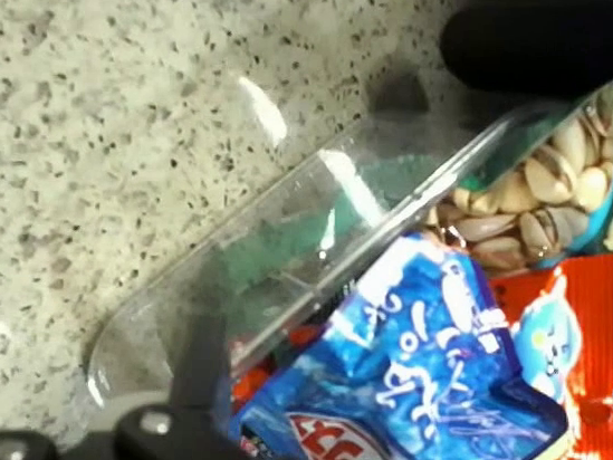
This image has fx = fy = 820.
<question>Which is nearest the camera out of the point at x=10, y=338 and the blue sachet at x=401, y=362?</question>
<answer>blue sachet at x=401, y=362</answer>
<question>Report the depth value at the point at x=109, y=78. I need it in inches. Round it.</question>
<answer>10</answer>
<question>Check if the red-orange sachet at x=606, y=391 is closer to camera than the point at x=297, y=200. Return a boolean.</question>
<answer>True</answer>
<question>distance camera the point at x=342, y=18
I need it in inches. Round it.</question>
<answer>12</answer>
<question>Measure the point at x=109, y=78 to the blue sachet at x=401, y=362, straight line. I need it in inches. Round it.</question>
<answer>5</answer>
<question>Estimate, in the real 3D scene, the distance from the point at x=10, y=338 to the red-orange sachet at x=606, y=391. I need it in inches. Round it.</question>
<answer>7</answer>
